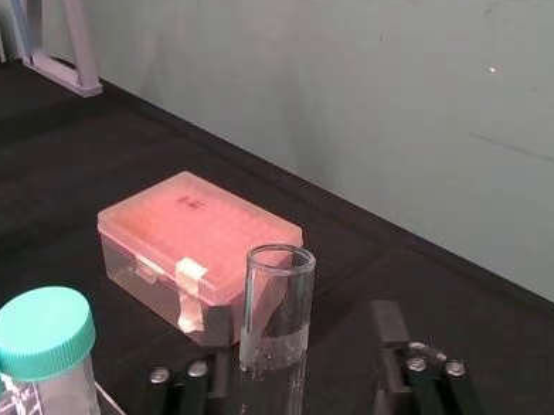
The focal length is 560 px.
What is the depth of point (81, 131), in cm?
61.3
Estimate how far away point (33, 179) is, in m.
0.519
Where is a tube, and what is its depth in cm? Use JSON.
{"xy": [277, 320], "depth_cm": 14.0}
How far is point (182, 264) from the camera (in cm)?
33.2
